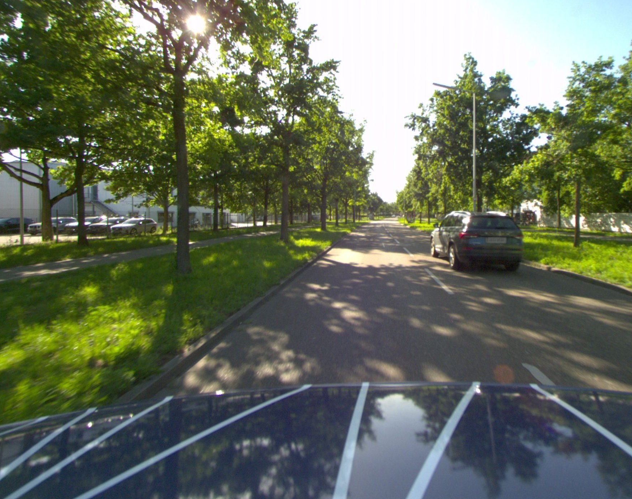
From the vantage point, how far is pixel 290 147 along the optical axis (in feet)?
54.6

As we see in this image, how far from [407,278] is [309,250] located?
6.99 m

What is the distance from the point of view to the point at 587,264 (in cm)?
851

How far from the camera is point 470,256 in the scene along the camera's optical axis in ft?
23.7

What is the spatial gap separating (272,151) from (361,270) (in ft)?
34.6

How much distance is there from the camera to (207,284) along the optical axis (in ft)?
26.5

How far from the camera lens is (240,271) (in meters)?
9.48

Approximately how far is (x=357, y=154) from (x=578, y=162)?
21.6 meters

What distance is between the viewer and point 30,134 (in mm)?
11799

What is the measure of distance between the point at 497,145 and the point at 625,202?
61.7 ft

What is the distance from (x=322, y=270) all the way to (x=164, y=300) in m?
4.84

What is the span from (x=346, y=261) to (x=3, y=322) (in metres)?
8.57

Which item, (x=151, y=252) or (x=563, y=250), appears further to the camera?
(x=151, y=252)

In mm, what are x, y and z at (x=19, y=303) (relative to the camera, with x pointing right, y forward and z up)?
(-5086, 6764, -893)

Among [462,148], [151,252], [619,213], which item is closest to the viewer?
[151,252]

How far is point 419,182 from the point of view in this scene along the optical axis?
48.6 meters

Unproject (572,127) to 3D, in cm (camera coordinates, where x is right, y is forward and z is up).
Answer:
(918, 1010, 431)

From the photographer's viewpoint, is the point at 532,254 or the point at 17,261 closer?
the point at 532,254

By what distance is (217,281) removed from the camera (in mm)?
8618

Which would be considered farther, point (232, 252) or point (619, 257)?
point (232, 252)

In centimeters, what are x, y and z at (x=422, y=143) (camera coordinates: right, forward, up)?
(919, 2612, 897)

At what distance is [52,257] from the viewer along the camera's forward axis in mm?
12761

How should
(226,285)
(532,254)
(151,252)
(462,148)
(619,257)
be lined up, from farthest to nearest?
(462,148) > (151,252) > (619,257) > (226,285) > (532,254)
